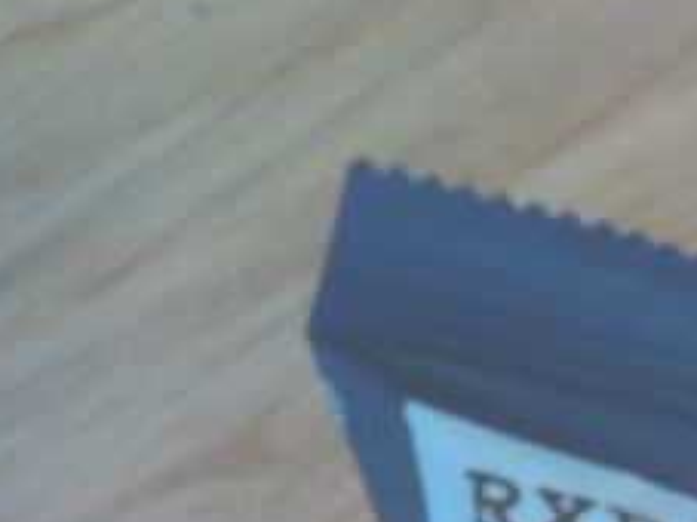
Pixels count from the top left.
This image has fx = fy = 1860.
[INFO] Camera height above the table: 21.5 centimeters
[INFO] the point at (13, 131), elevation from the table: 0.0 centimeters
